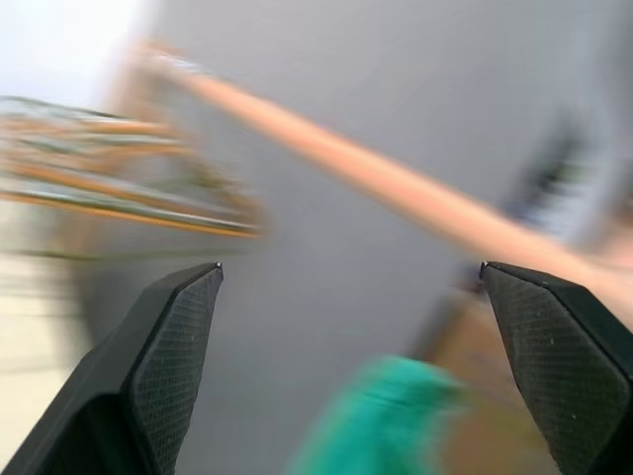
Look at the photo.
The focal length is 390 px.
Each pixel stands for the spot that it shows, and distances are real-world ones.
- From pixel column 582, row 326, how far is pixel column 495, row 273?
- 0.033 metres
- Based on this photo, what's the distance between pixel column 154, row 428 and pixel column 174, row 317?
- 0.019 metres
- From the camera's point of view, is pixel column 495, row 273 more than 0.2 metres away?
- no
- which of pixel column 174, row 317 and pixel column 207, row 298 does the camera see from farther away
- pixel column 207, row 298
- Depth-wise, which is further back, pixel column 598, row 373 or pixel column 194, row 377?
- pixel column 194, row 377
